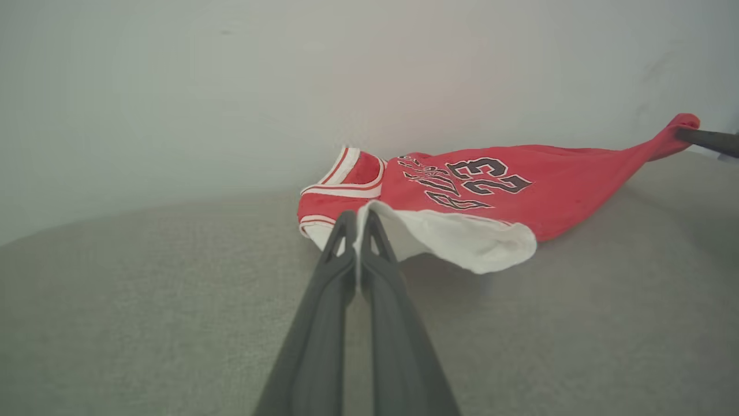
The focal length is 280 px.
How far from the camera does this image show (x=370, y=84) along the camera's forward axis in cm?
44.5

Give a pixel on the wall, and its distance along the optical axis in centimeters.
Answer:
[231, 86], 40.5 centimeters

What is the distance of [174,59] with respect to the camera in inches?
14.67

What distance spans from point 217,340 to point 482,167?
1.118 feet

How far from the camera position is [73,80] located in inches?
14.08

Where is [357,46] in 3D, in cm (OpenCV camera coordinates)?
(-1.8, -21.9, 41.3)

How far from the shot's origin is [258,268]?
240mm

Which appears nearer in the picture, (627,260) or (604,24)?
(627,260)

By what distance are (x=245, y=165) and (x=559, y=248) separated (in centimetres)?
45.0

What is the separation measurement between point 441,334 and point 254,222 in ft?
0.698

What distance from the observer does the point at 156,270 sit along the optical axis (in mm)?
241

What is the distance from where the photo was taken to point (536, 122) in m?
0.553

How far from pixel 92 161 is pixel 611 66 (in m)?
0.912

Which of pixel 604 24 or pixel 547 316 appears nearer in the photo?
pixel 547 316

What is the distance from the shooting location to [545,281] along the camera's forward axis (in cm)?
22.6

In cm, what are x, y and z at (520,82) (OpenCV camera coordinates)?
(26.6, -20.3, 49.8)

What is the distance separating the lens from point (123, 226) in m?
0.300

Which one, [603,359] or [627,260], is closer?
[603,359]
